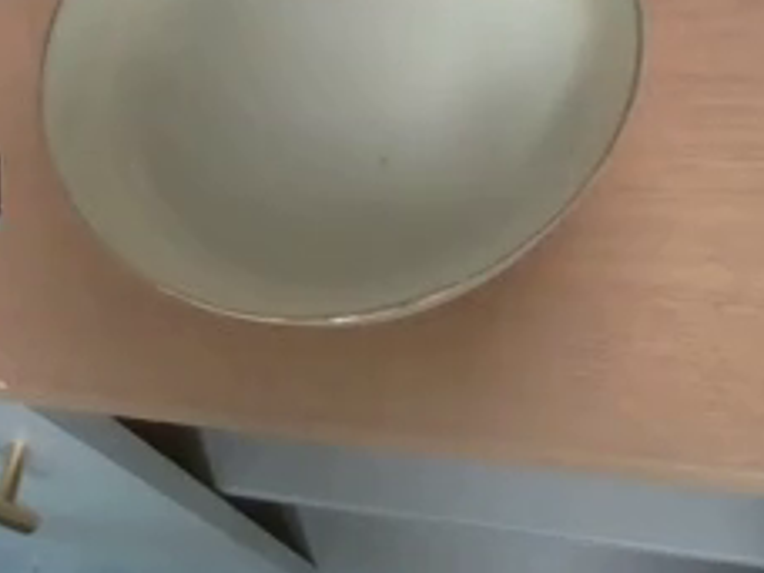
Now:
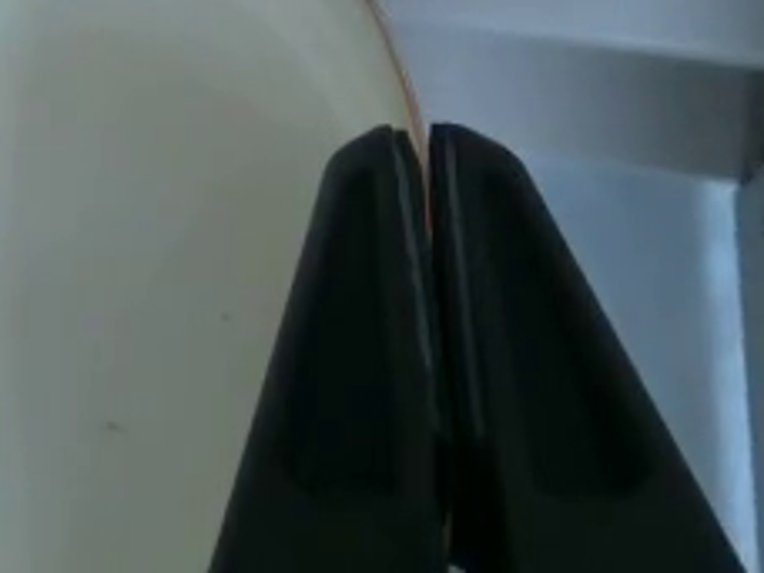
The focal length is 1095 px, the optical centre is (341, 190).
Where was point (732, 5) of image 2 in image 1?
out of view
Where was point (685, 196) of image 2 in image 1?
out of view
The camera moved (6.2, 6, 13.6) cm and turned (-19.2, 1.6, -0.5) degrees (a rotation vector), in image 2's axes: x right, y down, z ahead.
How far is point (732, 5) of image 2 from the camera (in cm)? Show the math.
Same point in image 1: out of view, so can't triangulate
Depth ≈ 46.0 cm
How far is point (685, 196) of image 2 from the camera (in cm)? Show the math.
Same point in image 1: out of view, so can't triangulate
Depth ≈ 84.4 cm
